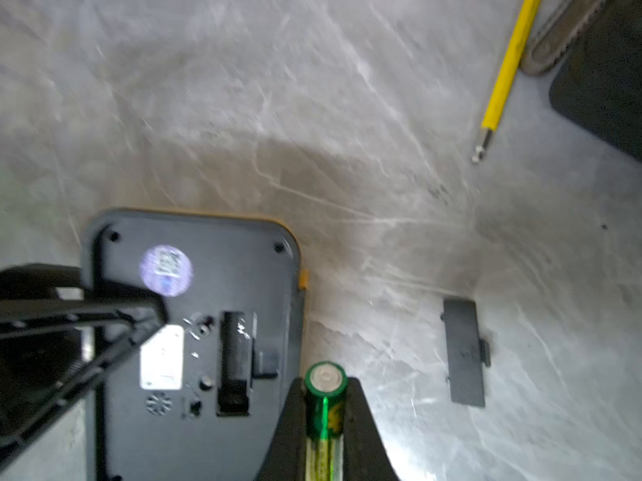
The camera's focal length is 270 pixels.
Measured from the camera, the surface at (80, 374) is 12 cm away.
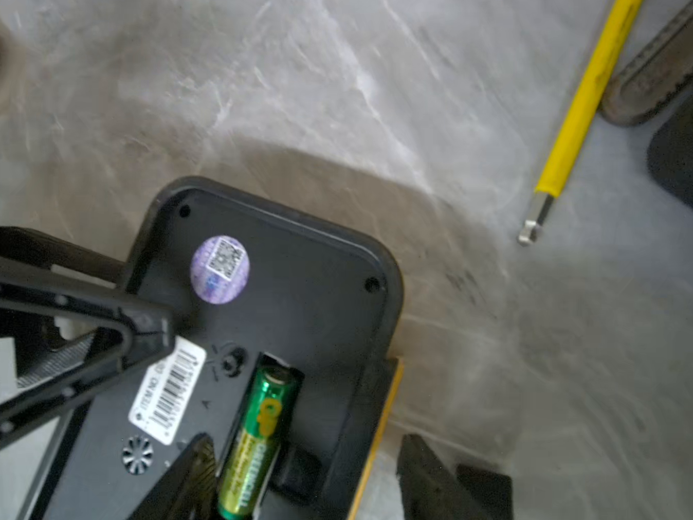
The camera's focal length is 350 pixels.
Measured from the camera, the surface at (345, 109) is 17 cm away.
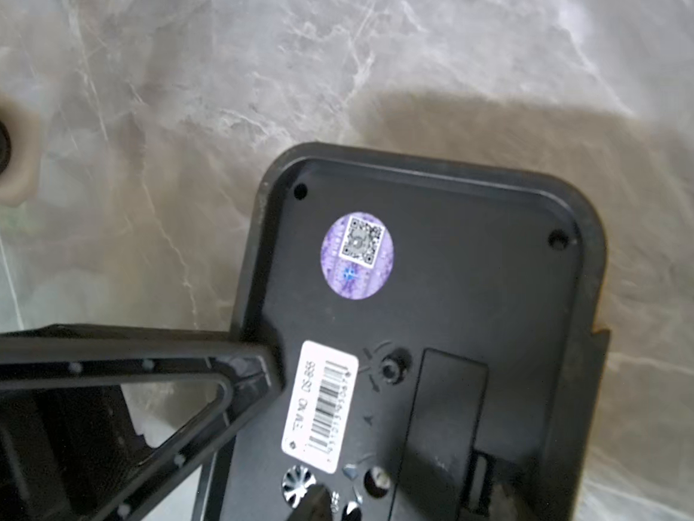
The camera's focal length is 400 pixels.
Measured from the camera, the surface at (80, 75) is 24 cm away.
